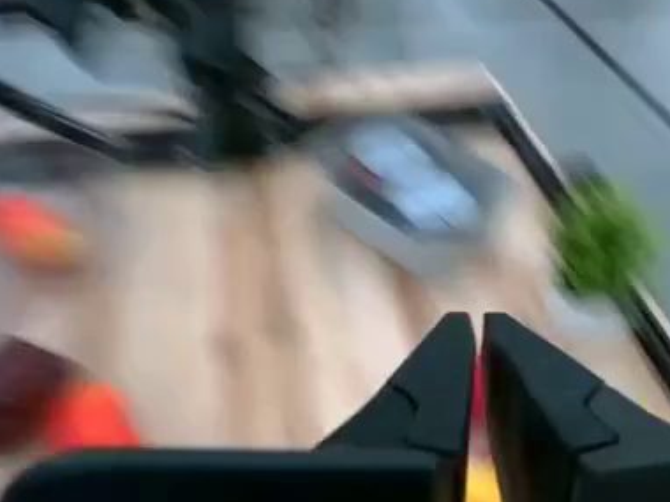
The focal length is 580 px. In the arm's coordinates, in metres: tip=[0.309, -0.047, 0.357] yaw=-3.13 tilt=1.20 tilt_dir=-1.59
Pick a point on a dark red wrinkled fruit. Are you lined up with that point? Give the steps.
Dark red wrinkled fruit: at (23, 374)
Going straight down, the gripper lands: below the picture
Error right in the picture ~ -0.287 m
Error up in the picture ~ 0.176 m
Picture right, in the arm's axes = (cos(yaw), sin(yaw)) = (cos(-3.13), sin(-3.13)) = (-1.000, -0.012)
Picture up, in the arm's axes = (-sin(yaw), cos(yaw)) = (0.012, -1.000)
Move = error right * picture right + error up * picture up = -0.287 * (-1.000, -0.012) + 0.176 * (0.012, -1.000) = (0.289, -0.173) m
New position = tip + move = (0.309, -0.047) + (0.289, -0.173) = (0.598, -0.220) m
Distance to move = sqrt(0.289**2 + (-0.173)**2) = 0.337 m
Lined up (within 0.02 m)? 0.337 >= 0.02, so no
